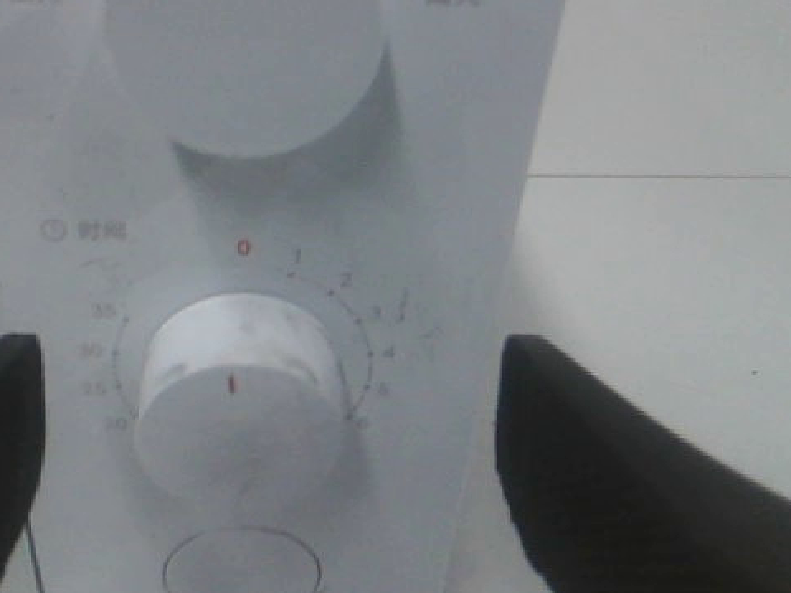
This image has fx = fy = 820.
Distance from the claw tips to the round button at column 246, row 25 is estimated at 0.053 metres.
